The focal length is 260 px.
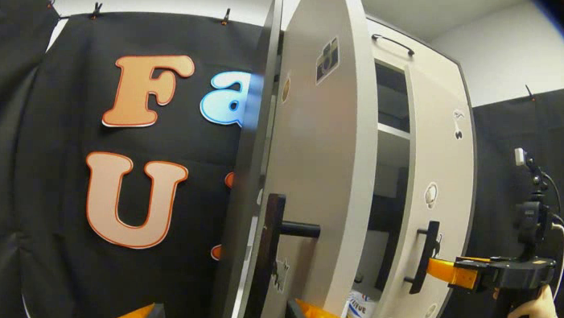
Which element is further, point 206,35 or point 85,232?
point 206,35

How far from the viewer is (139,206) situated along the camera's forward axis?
24.69 inches

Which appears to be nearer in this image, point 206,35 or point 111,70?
point 111,70

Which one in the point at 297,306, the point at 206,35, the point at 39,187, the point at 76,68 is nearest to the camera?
the point at 297,306

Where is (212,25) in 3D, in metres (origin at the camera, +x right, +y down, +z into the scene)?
(-0.224, -0.576, 0.820)

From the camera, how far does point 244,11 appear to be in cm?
94.2

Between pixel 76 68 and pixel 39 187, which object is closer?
pixel 39 187

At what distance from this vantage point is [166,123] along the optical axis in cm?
68.5

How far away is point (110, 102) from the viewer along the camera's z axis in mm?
633

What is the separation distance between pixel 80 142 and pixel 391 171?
0.948m

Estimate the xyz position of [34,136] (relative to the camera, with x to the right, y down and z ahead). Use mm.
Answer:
(-696, -107, 483)

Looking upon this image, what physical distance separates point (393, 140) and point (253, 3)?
3.012 ft

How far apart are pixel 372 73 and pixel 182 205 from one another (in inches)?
25.65

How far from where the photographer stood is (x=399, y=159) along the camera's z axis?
2.272 ft

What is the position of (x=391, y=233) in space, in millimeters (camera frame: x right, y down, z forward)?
(358, 250, 735)

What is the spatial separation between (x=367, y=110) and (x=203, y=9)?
3.497 feet

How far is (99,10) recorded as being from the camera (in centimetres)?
66.5

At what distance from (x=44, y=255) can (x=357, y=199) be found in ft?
2.719

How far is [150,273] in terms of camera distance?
61.0 cm

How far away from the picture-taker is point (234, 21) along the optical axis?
2.942ft

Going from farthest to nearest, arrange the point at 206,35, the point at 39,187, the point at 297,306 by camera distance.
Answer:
1. the point at 206,35
2. the point at 39,187
3. the point at 297,306

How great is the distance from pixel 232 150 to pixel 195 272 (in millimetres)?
429

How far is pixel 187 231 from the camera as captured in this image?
0.666 m
